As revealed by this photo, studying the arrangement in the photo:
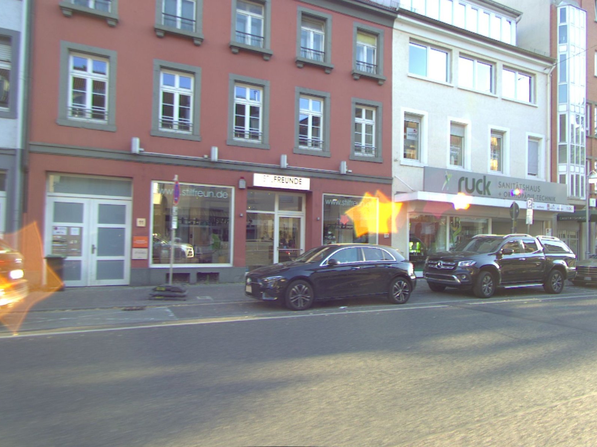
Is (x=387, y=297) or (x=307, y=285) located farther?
(x=387, y=297)

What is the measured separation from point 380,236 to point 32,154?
1141cm

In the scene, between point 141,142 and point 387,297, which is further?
point 141,142

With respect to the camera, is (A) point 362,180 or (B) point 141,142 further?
(A) point 362,180

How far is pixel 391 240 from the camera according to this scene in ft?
47.4

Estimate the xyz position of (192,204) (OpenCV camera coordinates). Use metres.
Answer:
(-4.58, -0.78, 15.70)

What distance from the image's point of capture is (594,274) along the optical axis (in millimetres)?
13471

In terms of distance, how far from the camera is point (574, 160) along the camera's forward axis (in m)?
19.1

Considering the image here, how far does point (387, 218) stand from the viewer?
14.4 m

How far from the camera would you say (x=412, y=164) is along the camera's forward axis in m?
14.9

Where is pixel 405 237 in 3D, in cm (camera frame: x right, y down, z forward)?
(419, 53, 1466)

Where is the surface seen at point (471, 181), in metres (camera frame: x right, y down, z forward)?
(6.74, -1.59, 14.59)

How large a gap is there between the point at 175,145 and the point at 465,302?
937 centimetres

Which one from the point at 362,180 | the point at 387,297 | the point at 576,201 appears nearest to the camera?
the point at 387,297

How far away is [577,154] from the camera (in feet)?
62.3

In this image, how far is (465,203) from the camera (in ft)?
47.1

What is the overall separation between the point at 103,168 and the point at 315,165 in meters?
6.75

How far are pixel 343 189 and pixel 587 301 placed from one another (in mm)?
7783

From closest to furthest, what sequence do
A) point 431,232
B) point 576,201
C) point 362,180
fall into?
point 362,180 < point 431,232 < point 576,201

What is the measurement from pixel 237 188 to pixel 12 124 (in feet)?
20.2

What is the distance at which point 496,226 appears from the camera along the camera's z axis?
20265 millimetres

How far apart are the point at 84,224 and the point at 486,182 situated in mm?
14470

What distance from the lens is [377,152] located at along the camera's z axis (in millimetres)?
14214
